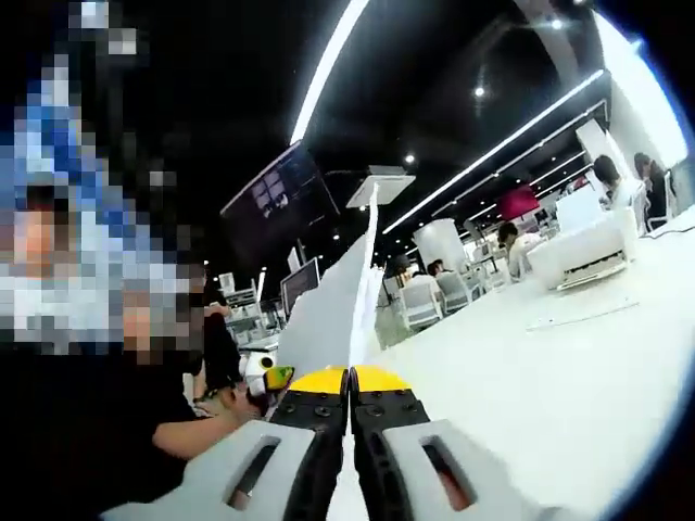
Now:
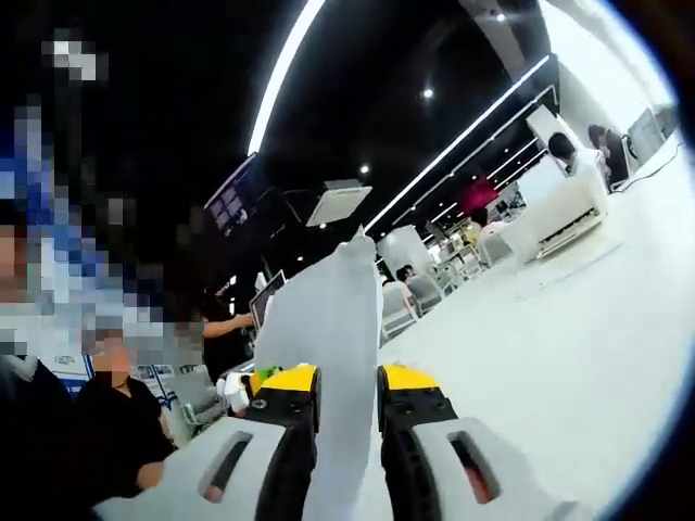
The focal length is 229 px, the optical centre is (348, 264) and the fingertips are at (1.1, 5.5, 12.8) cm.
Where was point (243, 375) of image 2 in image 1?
[265, 356]
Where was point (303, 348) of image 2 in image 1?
[316, 347]
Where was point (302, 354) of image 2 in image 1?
[315, 352]
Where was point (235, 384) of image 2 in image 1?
[255, 366]
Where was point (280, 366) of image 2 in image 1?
[293, 366]
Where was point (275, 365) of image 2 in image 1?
[288, 366]
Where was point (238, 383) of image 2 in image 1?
[258, 365]
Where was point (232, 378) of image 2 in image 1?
[254, 359]
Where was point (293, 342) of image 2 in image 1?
[311, 341]
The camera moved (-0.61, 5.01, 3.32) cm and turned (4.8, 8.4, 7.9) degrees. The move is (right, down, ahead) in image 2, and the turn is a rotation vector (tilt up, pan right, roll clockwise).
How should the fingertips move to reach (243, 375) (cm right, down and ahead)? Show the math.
In image 1: (265, 356)
Lens distortion: too large to triangulate
Depth ≈ 29.3 cm
Right of the camera ≈ -15.9 cm
Down from the camera ≈ 16.9 cm
Offset = (right, down, depth) − fingertips = (-15.9, 16.9, 29.3) − (1.1, 5.5, 12.8) = (-17.0, 11.4, 16.5) cm
Between the fingers? no
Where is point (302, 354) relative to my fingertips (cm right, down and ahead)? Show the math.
In image 1: (315, 352)
Lens distortion: too large to triangulate
Depth ≈ 19.4 cm
Right of the camera ≈ -4.2 cm
Down from the camera ≈ 8.2 cm
Offset = (right, down, depth) − fingertips = (-4.2, 8.2, 19.4) − (1.1, 5.5, 12.8) = (-5.3, 2.7, 6.6) cm
Between the fingers? no
